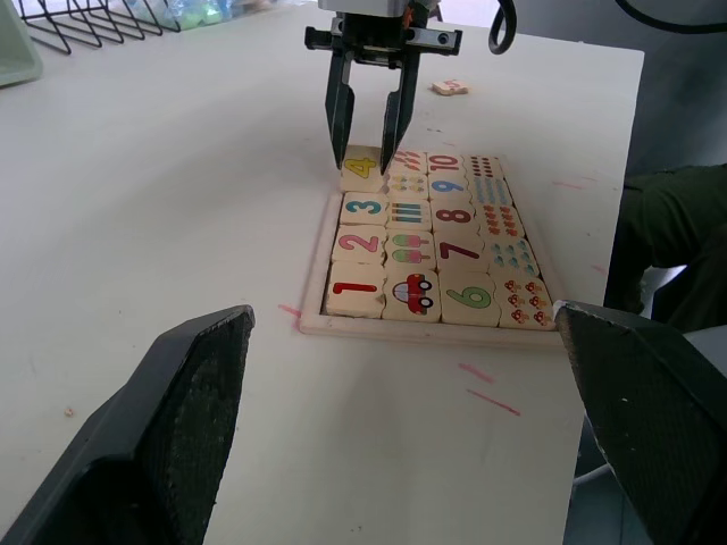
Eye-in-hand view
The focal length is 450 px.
Which is nearer in depth, point 652,241 or point 549,452? -> Point 549,452.
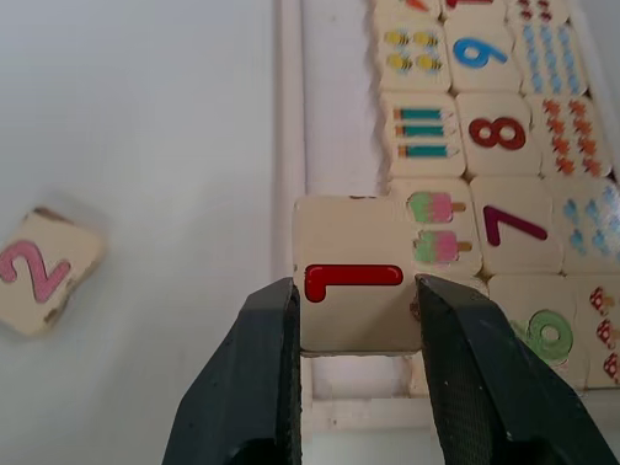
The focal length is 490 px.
Which is nearer in depth, point 527,351 or point 548,308? -> Point 527,351.
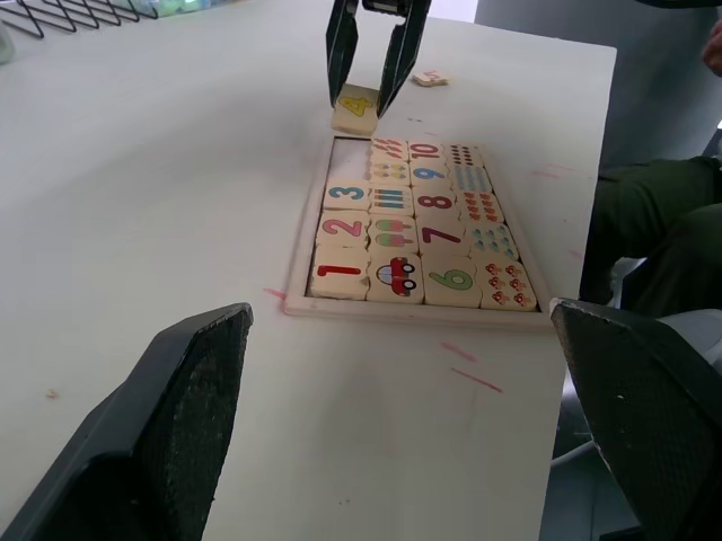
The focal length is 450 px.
Which is nearer in depth, point 370,499 or point 289,131? -> Point 370,499.
